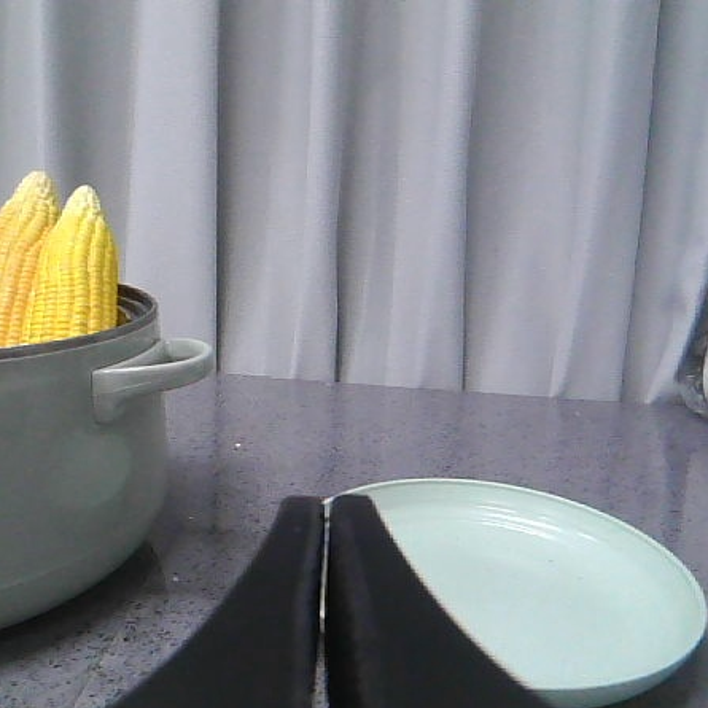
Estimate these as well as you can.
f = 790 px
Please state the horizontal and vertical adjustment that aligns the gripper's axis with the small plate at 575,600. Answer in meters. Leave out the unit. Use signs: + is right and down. [0.125, 0.184]
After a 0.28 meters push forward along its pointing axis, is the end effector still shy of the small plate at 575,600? Nope.
